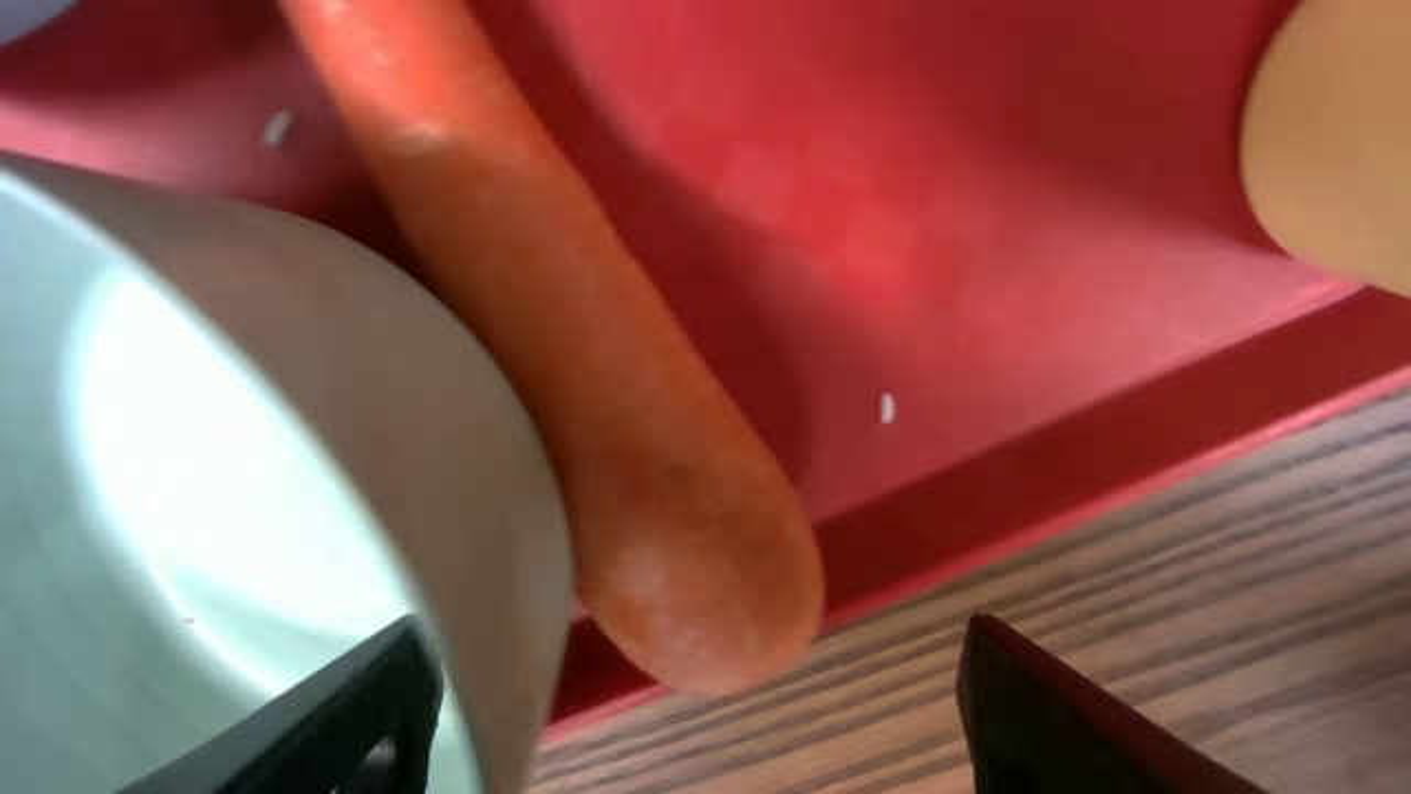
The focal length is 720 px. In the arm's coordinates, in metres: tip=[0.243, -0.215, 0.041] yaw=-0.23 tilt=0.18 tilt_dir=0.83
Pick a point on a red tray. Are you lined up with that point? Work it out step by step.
Red tray: pixel (918, 179)
Spot straight below the gripper: (691, 589)
Offset right in the picture: about 0.042 m
Offset up in the picture: about 0.060 m
Picture right, in the arm's axes = (cos(yaw), sin(yaw)) = (cos(-0.23), sin(-0.23)) = (0.974, -0.228)
Picture up, in the arm's axes = (-sin(yaw), cos(yaw)) = (0.228, 0.974)
Move = offset right * picture right + offset up * picture up = 0.042 * (0.974, -0.228) + 0.060 * (0.228, 0.974) = (0.055, 0.049) m
Target = tip + move = (0.243, -0.215) + (0.055, 0.049) = (0.298, -0.166) m
Length of the move = sqrt(0.055^2 + 0.049^2) = 0.074 m
Lined up (within 0.02 m)? 0.074 >= 0.02, so no
